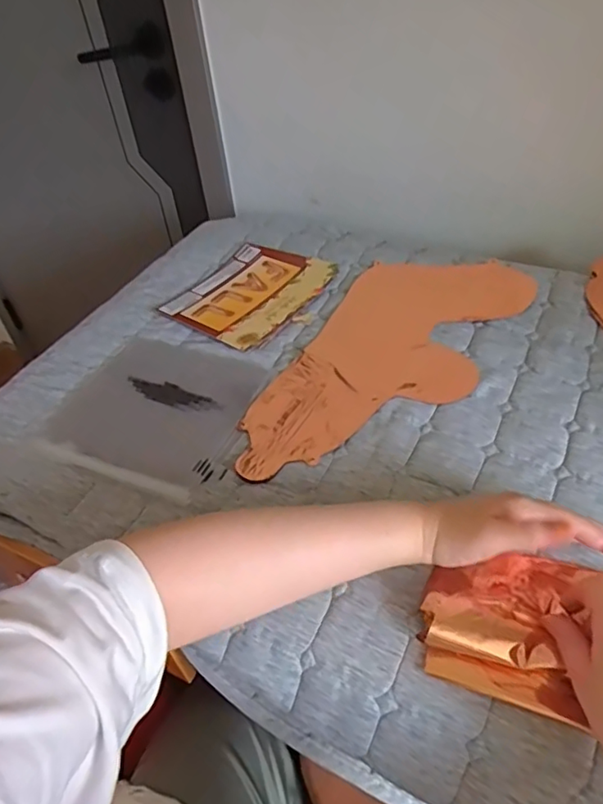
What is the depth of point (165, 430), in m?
0.62
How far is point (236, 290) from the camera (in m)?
0.77
